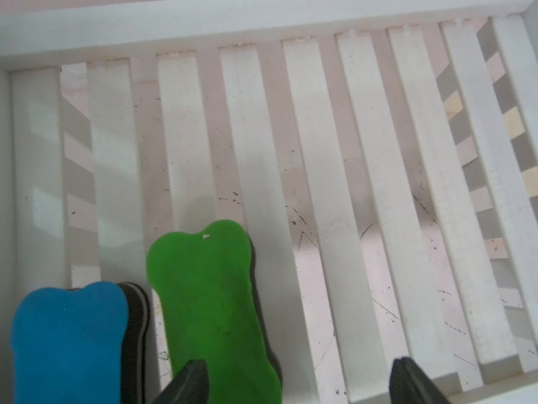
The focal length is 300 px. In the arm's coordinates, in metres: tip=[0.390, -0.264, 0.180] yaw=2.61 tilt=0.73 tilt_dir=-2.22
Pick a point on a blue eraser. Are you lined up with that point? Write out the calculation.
Blue eraser: pixel (66, 362)
Where the gripper would land if lowered straight down: (292, 356)
Error right in the picture: about -0.078 m
Error up in the picture: about 0.003 m
Picture right, in the arm's axes = (cos(yaw), sin(yaw)) = (cos(2.61), sin(2.61)) = (-0.862, 0.507)
Picture up, in the arm's axes = (-sin(yaw), cos(yaw)) = (-0.507, -0.862)
Move = error right * picture right + error up * picture up = -0.078 * (-0.862, 0.507) + 0.003 * (-0.507, -0.862) = (0.066, -0.042) m
Goal = tip + move = (0.390, -0.264) + (0.066, -0.042) = (0.456, -0.306) m
Distance to move = sqrt(0.066^2 + (-0.042)^2) = 0.078 m
Lined up (within 0.02 m)? 0.078 >= 0.02, so no
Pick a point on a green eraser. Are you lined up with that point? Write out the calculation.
Green eraser: pixel (211, 326)
Where the gripper would land if lowered straight down: (292, 356)
Error right in the picture: about -0.031 m
Error up in the picture: about 0.013 m
Picture right, in the arm's axes = (cos(yaw), sin(yaw)) = (cos(2.61), sin(2.61)) = (-0.862, 0.507)
Picture up, in the arm's axes = (-sin(yaw), cos(yaw)) = (-0.507, -0.862)
Move = error right * picture right + error up * picture up = -0.031 * (-0.862, 0.507) + 0.013 * (-0.507, -0.862) = (0.020, -0.027) m
Goal = tip + move = (0.390, -0.264) + (0.020, -0.027) = (0.410, -0.291) m
Distance to move = sqrt(0.020^2 + (-0.027)^2) = 0.034 m
Lined up (within 0.02 m)? 0.034 >= 0.02, so no
